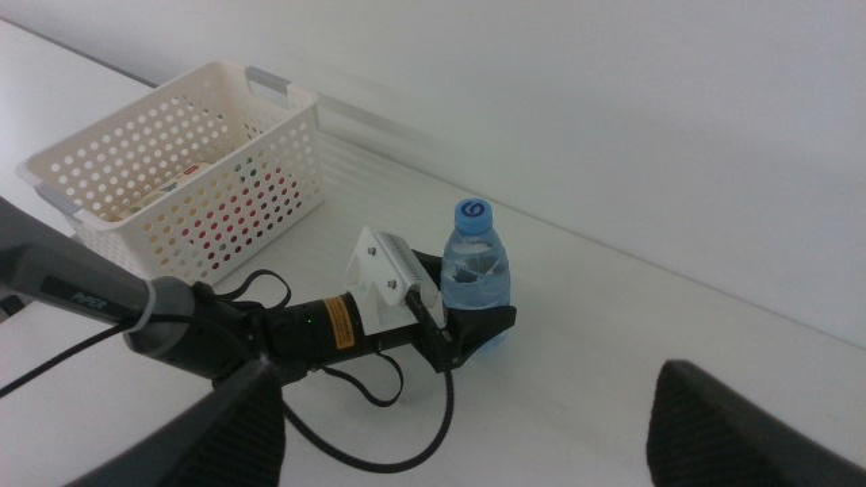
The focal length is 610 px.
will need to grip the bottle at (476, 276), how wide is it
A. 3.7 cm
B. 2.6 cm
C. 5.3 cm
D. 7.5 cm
C.
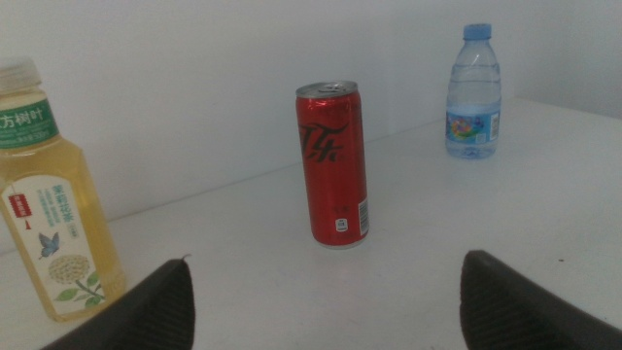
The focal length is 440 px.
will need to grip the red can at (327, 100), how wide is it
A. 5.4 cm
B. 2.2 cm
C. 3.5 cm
A.
